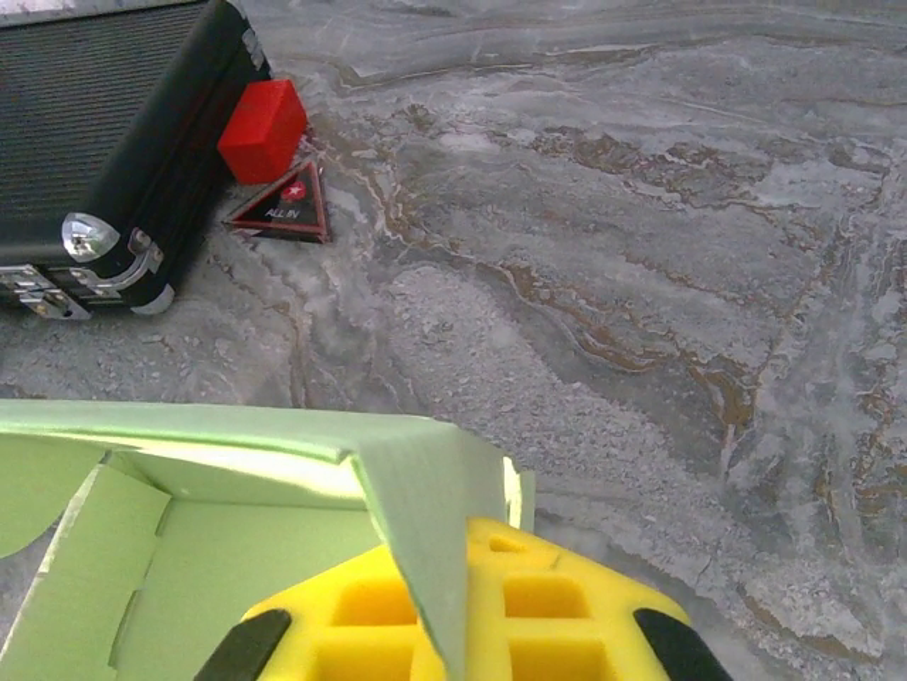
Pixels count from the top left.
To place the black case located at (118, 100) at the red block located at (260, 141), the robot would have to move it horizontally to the right in the image.
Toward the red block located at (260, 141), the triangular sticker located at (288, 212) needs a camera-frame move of 1.8 cm to the left, 4.1 cm up and 0.5 cm forward.
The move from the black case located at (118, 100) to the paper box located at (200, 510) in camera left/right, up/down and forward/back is 7.1 cm to the right, 19.6 cm down and 6.0 cm back.
